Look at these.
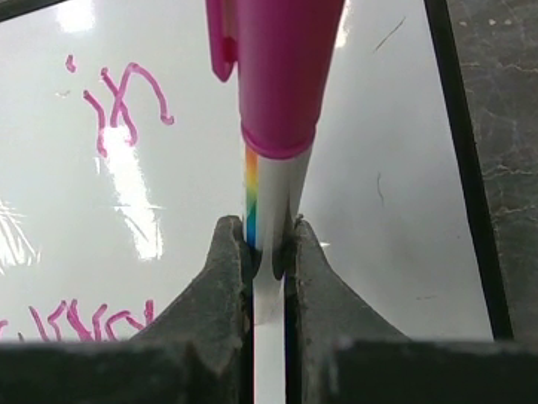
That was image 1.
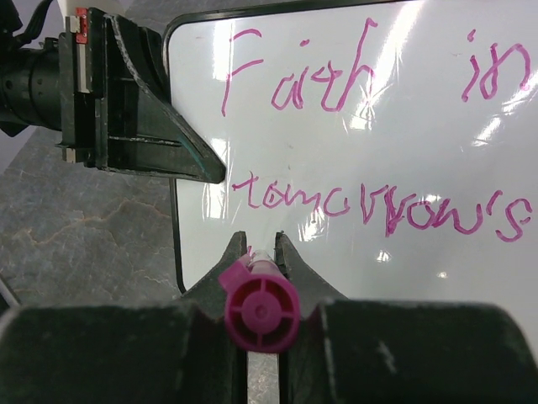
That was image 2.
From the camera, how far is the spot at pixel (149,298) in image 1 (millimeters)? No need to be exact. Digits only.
201

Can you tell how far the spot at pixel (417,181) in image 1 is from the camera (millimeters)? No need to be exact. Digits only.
173

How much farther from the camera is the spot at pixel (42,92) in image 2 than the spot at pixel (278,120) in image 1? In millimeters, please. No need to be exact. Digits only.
154

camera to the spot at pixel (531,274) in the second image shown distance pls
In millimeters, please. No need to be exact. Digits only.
170

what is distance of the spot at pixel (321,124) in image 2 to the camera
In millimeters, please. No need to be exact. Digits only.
199

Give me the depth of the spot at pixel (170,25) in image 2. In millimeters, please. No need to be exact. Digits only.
217

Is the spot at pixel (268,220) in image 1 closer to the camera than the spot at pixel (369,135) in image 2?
yes

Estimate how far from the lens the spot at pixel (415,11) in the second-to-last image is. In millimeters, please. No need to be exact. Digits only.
158

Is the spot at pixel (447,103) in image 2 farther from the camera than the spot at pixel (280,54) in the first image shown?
yes

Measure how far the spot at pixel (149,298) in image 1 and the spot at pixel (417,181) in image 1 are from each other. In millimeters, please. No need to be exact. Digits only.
97

